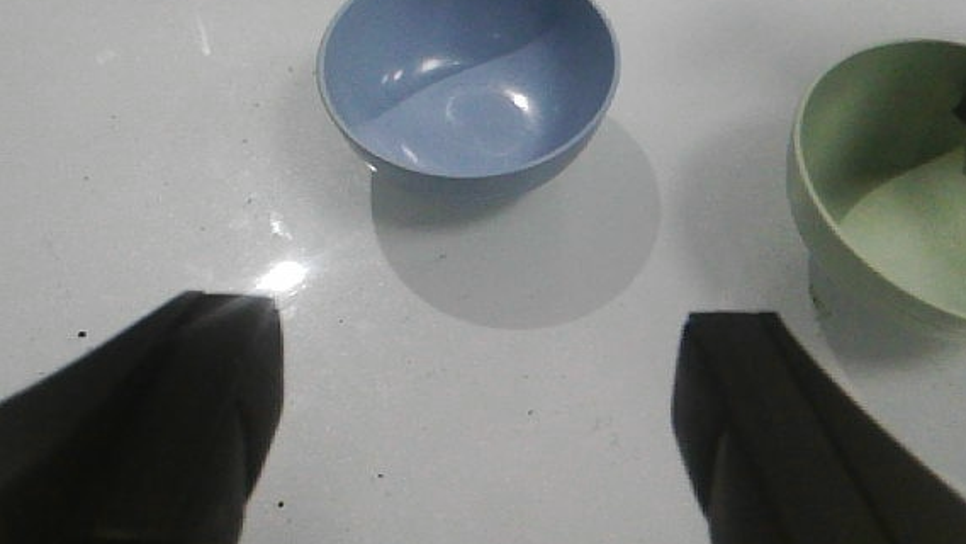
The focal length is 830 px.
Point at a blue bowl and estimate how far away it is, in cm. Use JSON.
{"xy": [471, 68], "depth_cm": 43.2}
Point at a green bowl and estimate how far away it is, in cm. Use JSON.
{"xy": [912, 209], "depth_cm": 37.5}
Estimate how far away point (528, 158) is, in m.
0.401
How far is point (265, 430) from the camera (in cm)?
10.4
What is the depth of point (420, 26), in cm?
42.2
